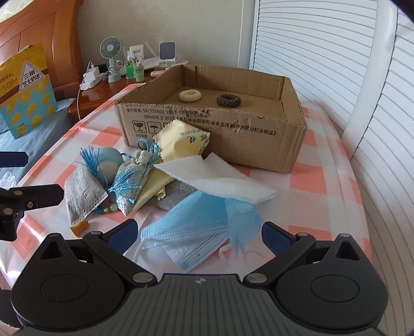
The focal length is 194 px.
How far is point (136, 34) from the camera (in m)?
0.742
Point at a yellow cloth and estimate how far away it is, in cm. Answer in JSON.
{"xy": [181, 140], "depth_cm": 21.0}
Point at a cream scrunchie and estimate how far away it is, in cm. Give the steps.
Location: (190, 96)
Edge pixels: (178, 97), (201, 94)
Apparent span = √((201 − 178)² + (97 − 94)²) = 23 px
Physical span ≈ 4.7 cm
Depth = focal length × physical span / apparent span = 194 × 4.7 / 23 = 39.6 cm
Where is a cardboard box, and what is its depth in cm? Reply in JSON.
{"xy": [207, 129], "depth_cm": 23.0}
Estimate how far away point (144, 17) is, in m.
0.681
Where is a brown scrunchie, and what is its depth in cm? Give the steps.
Location: (228, 99)
Edge pixels: (215, 101), (241, 101)
Apparent span = 241 − 215 = 26 px
Physical span ≈ 4.9 cm
Depth = focal length × physical span / apparent span = 194 × 4.9 / 26 = 36.6 cm
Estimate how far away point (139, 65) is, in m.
0.639
